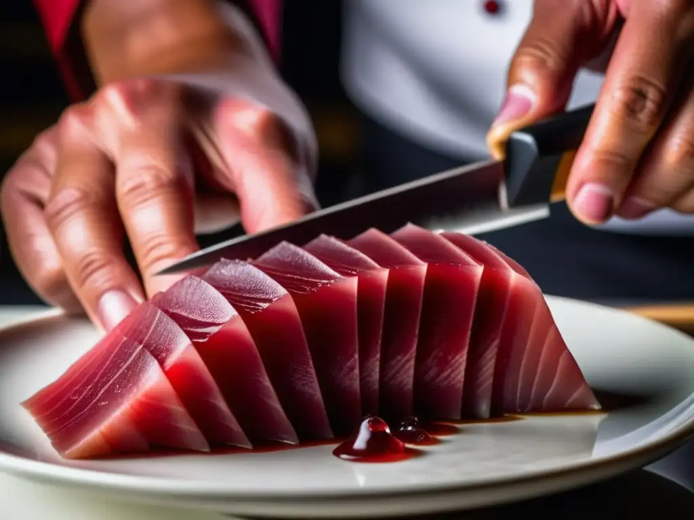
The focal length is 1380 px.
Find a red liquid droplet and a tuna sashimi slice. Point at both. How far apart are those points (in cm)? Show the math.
Red liquid droplet: pixel (372, 443), depth ~ 44.9 cm
Tuna sashimi slice: pixel (442, 321), depth ~ 48.7 cm
Gap across the image ~ 4.6 cm
Depth gap = 48.7 - 44.9 = 3.8 cm
Total distance = sqrt(gap across the image**2 + depth gap**2) = sqrt(4.6**2 + 3.8**2) = 6.0 cm
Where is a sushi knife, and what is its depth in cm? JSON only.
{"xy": [439, 195], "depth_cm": 55.9}
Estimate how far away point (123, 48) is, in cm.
76.7
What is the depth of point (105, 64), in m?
0.782
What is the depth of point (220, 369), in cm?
46.2
